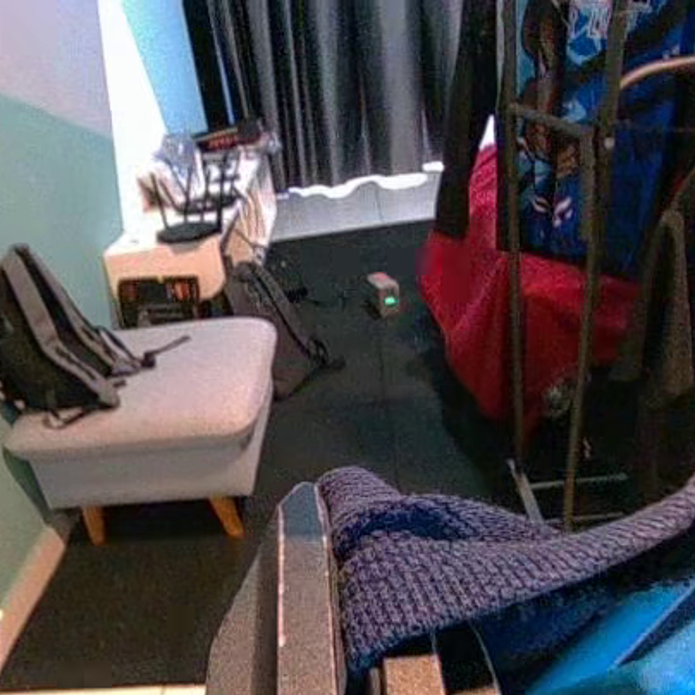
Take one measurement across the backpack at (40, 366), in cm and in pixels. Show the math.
True size ≈ 24.4 cm
Edges: (12, 417), (75, 307)
Size in pixels = √((75 - 12)² + (417 - 307)²) = 127 px
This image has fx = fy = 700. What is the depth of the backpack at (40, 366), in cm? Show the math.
Depth = focal length × true size / size in pixels = 700 × 24.4 / 127 = 134.5 cm
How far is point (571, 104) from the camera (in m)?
0.986
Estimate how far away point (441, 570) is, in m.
0.074
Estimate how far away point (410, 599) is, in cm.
7.2
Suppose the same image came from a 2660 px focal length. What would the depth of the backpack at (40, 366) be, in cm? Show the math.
Depth = focal length × true size / size in pixels = 2660 × 24.4 / 127 = 511.1 cm
